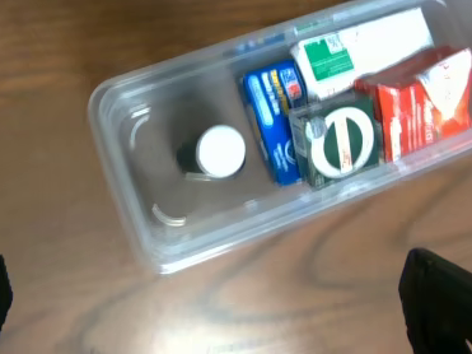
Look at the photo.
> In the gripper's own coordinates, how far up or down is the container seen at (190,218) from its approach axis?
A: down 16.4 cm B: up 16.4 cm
A: down 16.4 cm
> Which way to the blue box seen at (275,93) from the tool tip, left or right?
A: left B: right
B: right
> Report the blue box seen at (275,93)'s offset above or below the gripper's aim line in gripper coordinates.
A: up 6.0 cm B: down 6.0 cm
B: down 6.0 cm
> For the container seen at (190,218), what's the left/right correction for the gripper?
left 0.4 cm
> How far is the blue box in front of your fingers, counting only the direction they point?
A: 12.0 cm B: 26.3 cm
B: 26.3 cm
